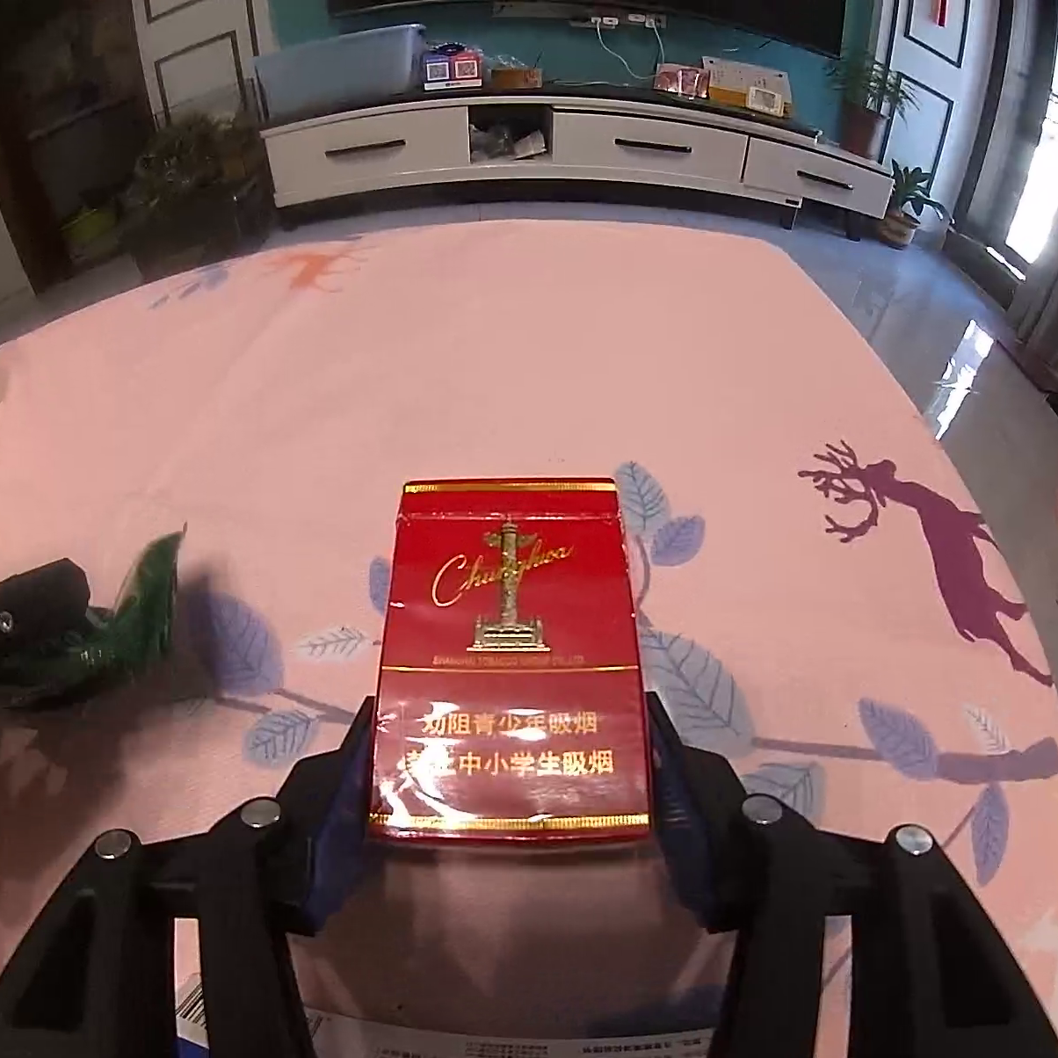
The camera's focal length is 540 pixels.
<question>How far is the red cigarette pack from me, looking through this camera?
A: 5.8 cm B: 10.8 cm</question>
<answer>B</answer>
<question>the red cigarette pack, width
A: 5.5 cm B: 13.6 cm C: 21.5 cm D: 8.6 cm</question>
<answer>A</answer>
